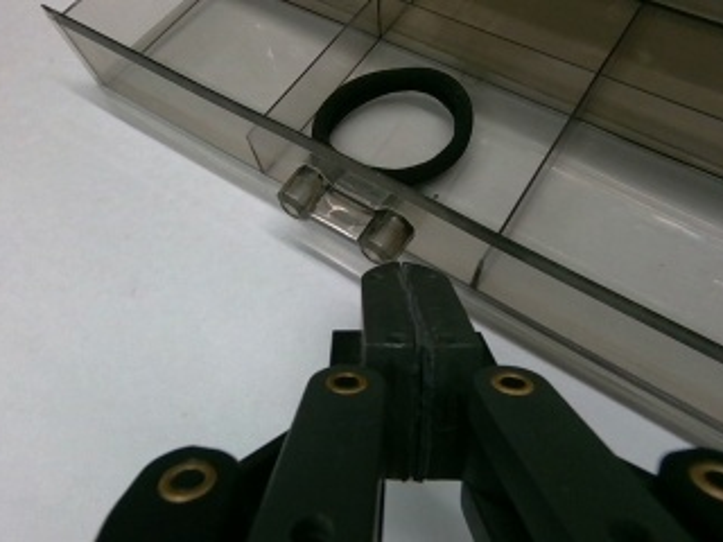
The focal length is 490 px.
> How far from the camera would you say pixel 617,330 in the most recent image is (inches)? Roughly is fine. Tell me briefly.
Its depth is about 5 inches.
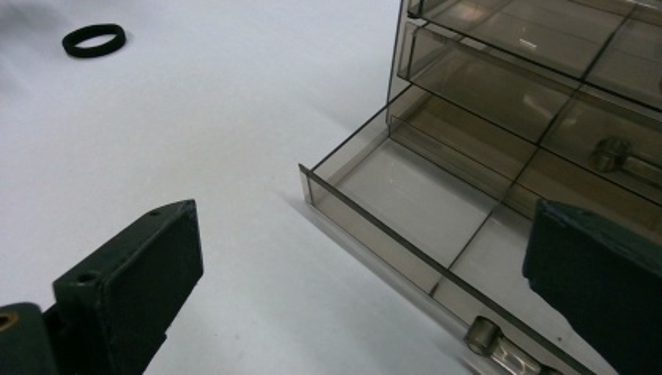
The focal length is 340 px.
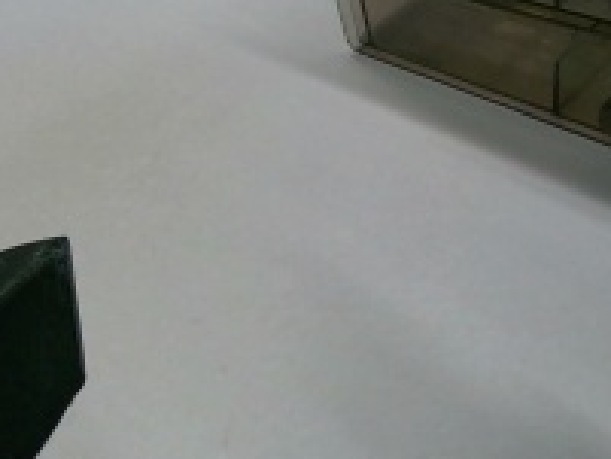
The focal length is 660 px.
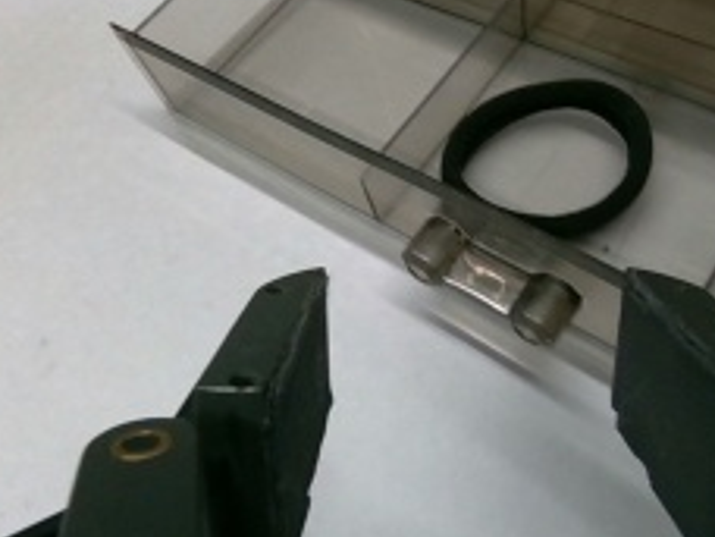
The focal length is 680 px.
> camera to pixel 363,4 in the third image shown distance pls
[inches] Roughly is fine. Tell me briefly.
About 8 inches.
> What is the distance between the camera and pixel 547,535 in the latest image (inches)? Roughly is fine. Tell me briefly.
Approximately 5 inches.
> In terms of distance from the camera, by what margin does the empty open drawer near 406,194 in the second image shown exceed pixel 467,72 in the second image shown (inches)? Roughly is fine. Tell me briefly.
Depth difference is 1 inch.
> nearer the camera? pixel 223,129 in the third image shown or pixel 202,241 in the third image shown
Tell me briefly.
Looks like pixel 202,241 in the third image shown.
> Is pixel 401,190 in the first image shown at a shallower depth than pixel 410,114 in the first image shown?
Yep
